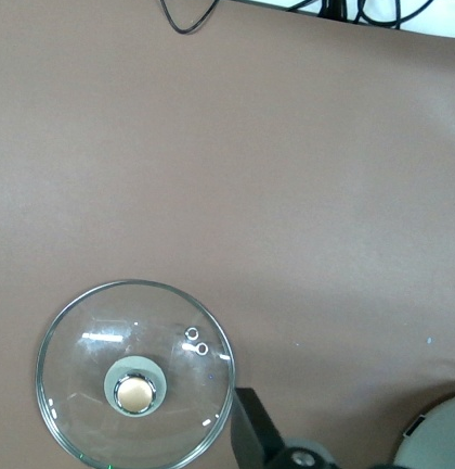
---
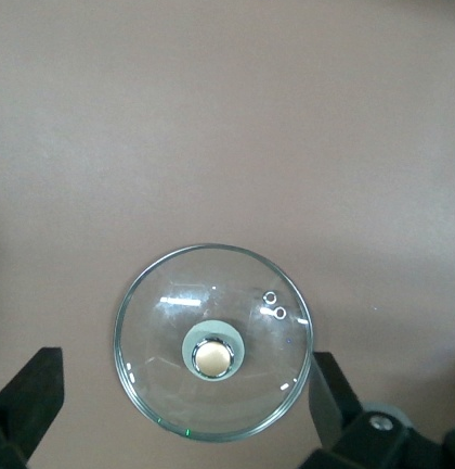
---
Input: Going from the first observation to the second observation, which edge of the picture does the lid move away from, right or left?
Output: Left.
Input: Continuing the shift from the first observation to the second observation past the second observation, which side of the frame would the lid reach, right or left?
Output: Right.
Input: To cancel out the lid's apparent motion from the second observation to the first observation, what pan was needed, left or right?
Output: Left.
